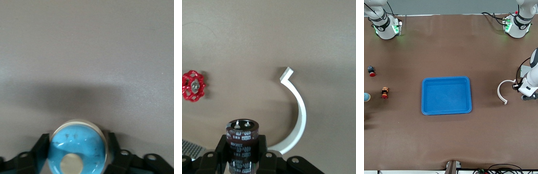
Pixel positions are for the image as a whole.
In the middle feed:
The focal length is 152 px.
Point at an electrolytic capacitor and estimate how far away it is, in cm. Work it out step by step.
Position in the image: (242, 146)
Edge pixels: (229, 148), (258, 148)
Size in pixels = 258 - 229 = 29 px
Real size ≈ 2.5 cm
Distance from the camera = focal length × real size / size in pixels = 152 × 2.5 / 29 = 13.1 cm
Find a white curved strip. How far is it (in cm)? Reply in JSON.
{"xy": [302, 113], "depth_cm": 25.2}
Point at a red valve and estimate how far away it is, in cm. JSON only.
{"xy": [192, 85], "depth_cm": 23.8}
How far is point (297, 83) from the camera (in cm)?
26.3
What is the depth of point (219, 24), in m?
0.25
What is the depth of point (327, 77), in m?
0.26
